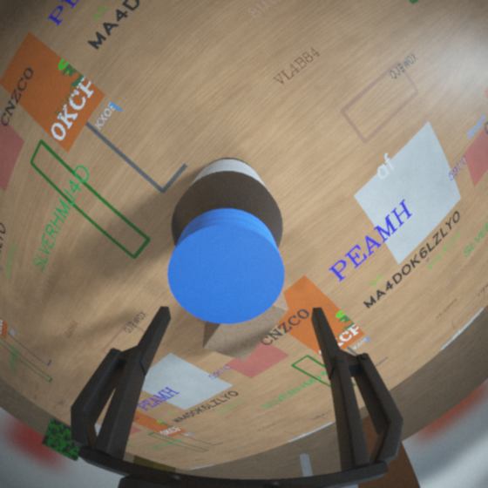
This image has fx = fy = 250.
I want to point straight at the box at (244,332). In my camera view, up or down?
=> down
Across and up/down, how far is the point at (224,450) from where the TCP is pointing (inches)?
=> 1.4 in to the left; 15.3 in down
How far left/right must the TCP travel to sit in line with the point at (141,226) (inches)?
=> 2.8 in to the left
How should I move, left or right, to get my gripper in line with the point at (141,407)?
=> left
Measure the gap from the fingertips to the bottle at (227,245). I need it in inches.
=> 5.1 in
